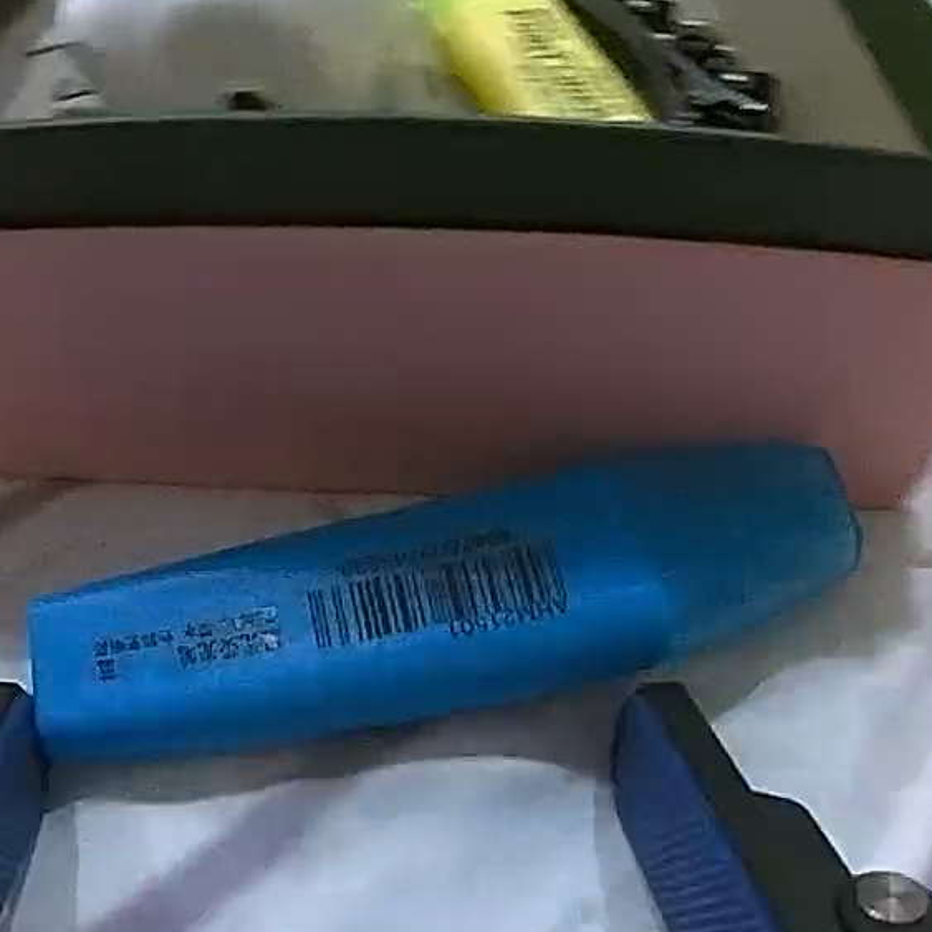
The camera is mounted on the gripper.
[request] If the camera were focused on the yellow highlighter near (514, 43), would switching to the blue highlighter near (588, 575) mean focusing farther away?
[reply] no
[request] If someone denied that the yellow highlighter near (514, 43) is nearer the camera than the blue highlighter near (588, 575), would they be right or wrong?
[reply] right
